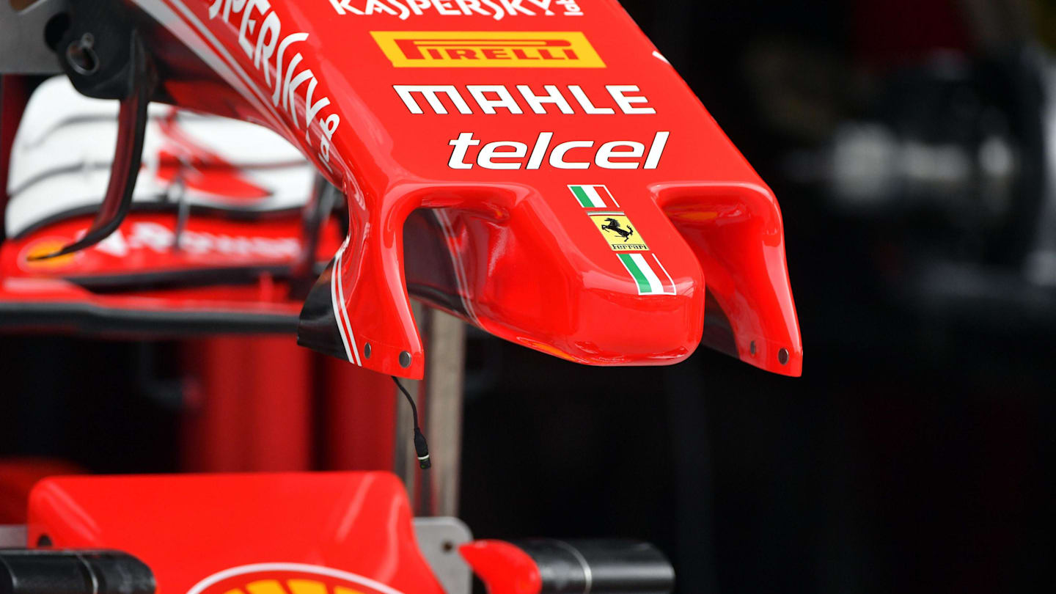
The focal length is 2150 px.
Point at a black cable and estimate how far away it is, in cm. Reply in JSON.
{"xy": [417, 430], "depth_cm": 185.1}
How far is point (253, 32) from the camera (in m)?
1.88
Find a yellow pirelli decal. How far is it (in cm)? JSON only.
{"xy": [487, 48], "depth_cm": 186.4}
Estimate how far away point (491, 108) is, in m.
1.80
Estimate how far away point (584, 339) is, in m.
1.69
